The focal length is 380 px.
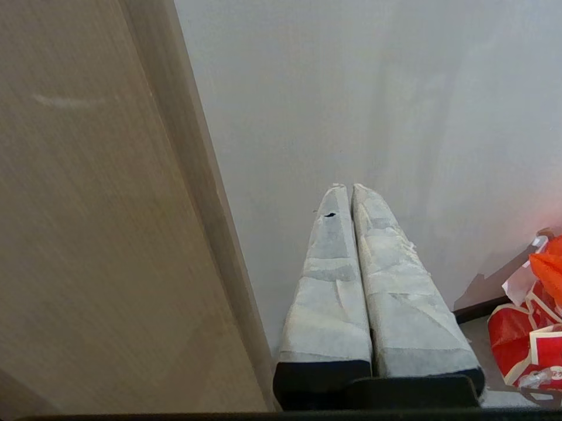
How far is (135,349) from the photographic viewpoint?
1.093ft

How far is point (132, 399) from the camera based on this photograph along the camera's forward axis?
1.260ft

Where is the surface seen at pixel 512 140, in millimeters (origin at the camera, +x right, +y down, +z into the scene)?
(318, -97, 497)

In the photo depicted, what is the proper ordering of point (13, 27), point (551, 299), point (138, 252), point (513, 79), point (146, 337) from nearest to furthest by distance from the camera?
1. point (13, 27)
2. point (138, 252)
3. point (146, 337)
4. point (513, 79)
5. point (551, 299)

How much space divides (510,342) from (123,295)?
0.75 meters

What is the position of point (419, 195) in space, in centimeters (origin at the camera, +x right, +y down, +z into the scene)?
(19.7, -2.2, 52.8)

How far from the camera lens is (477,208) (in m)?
0.58

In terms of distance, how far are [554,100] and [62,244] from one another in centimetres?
56.3

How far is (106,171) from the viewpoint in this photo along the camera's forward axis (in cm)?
22.2

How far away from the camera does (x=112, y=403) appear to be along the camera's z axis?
14.98 inches

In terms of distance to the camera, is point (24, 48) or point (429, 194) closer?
point (24, 48)

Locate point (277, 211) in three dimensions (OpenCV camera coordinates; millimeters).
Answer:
(-3, 2, 493)

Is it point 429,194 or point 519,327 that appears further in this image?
point 519,327

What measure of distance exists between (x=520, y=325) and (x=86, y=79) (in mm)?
832

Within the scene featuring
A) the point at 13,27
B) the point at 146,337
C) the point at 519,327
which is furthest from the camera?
the point at 519,327

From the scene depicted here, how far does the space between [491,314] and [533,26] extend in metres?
0.61

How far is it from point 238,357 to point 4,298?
0.20 meters

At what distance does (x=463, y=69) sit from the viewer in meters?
0.41

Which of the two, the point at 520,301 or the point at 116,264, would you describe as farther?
the point at 520,301

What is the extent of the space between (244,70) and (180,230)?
182mm

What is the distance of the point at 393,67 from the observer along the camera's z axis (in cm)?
39.4

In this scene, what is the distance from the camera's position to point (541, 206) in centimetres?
61.4

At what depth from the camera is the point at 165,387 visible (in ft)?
1.27
